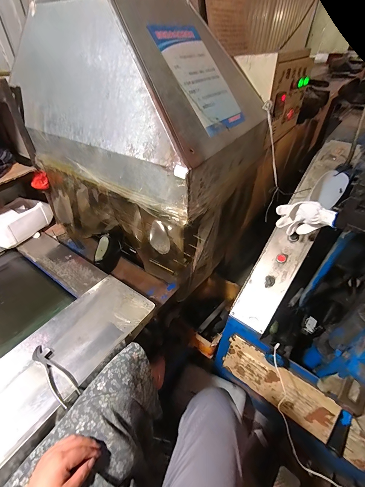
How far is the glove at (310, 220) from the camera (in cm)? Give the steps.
Opposite edges: (275, 223), (337, 214)
Real size ≈ 18.3 cm
Size in pixels = sqrt((337 - 275)^2 + (223 - 214)^2) = 63 px
Focal length ≈ 240 px
Depth = focal length * real size / size in pixels = 240 * 18.3 / 63 = 69.7 cm
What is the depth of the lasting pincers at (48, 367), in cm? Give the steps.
Opposite edges: (35, 347), (73, 403)
Real size ≈ 17.1 cm
Size in pixels = sqrt((73 - 35)^2 + (403 - 347)^2) = 68 px
Depth = focal length * real size / size in pixels = 240 * 17.1 / 68 = 60.4 cm
